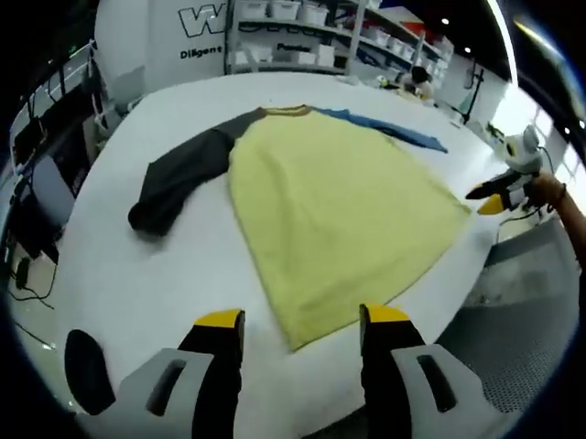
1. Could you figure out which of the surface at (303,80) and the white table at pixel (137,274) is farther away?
the surface at (303,80)
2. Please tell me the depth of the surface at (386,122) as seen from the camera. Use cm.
48.0 cm
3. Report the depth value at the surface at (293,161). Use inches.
10.5 in
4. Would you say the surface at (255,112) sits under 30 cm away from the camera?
no
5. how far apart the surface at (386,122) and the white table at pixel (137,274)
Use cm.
64.3 cm
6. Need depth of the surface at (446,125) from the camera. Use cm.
75.9 cm
